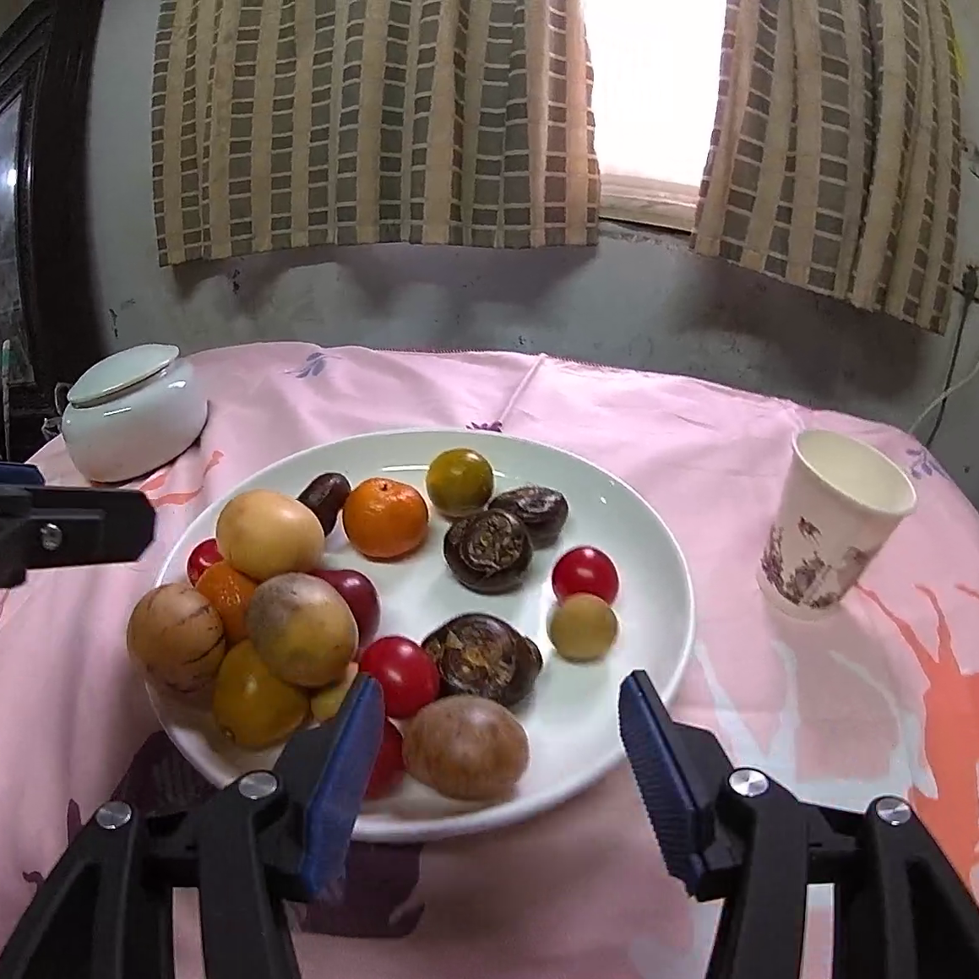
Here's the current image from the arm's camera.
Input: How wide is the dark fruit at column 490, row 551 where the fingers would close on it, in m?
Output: 0.041m
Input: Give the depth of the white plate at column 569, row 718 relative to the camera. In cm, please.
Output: 19.7cm
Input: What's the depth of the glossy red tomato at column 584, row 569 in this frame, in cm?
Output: 23.2cm
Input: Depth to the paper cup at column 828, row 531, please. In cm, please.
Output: 20.8cm
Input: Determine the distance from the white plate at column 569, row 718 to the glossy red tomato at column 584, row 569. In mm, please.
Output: 68mm
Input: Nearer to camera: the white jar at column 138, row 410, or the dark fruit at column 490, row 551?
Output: the dark fruit
